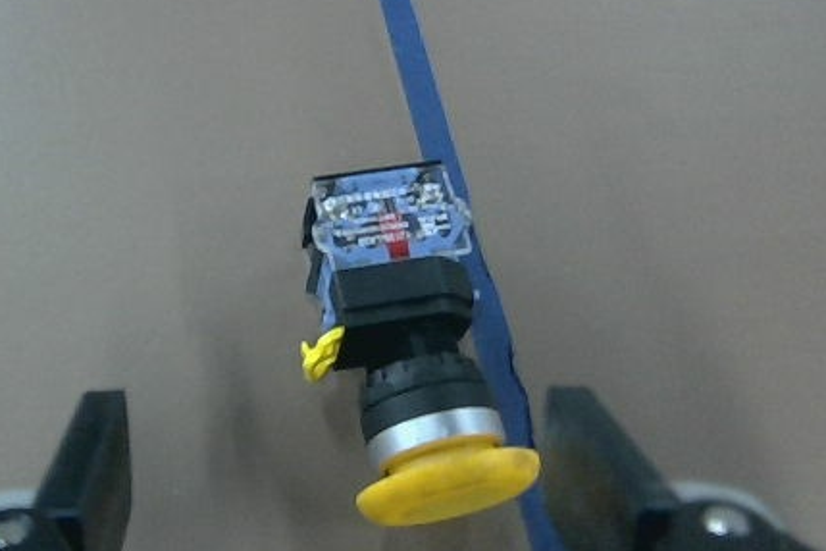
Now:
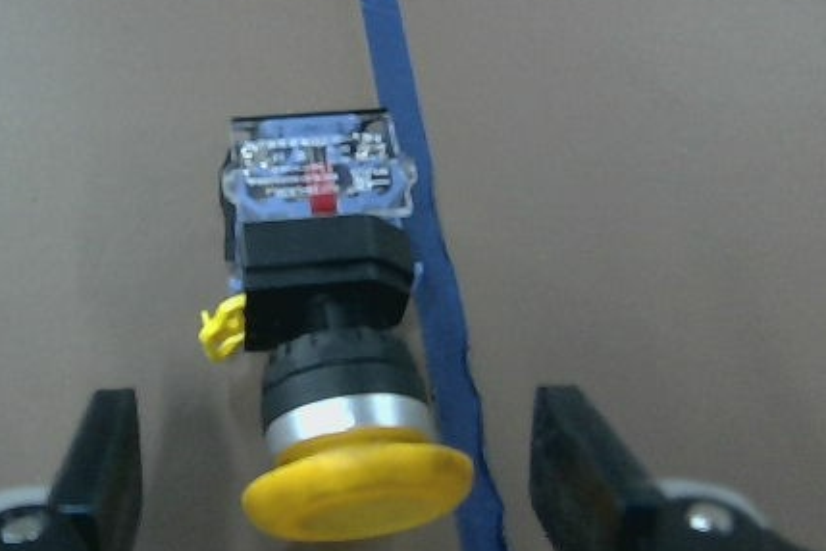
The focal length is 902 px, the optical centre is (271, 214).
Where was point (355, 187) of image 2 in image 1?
[423, 233]
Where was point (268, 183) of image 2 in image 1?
[351, 234]
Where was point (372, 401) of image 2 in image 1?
[458, 414]
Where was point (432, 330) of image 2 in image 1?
[481, 338]
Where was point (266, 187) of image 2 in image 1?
[350, 237]
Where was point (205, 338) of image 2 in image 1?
[307, 366]
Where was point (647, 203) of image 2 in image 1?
[649, 216]
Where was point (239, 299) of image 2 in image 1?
[336, 333]
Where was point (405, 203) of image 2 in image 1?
[465, 243]
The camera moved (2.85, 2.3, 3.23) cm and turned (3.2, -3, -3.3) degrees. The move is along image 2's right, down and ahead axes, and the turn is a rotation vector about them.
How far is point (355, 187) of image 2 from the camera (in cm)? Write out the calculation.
In image 1: (423, 233)
Lens distortion: small
With the camera's turn undone = (423, 233) rotated by (-3.2, 3, 3.3) degrees = (470, 294)
Parallax in x = 470 - 355 = 115 px
Pixels from centre = 470 - 271 = 199 px
Depth = (focal length · move right - pixels from centre · move ahead) / parallax = (902 · 2.85 - 199 · 3.23) / 115 = (2570.7 - 642.77) / 115 = 1927.93 / 115 = 16.8 cm
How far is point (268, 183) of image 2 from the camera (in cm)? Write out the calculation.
In image 1: (351, 234)
Lens distortion: small
With the camera's turn undone = (351, 234) rotated by (-3.2, 3, 3.3) degrees = (396, 291)
Parallax in x = 396 - 268 = 128 px
Pixels from centre = 396 - 271 = 125 px
Depth = (focal length · move right - pixels from centre · move ahead) / parallax = (902 · 2.85 - 125 · 3.23) / 128 = (2570.7 - 403.75) / 128 = 2166.95 / 128 = 16.9 cm
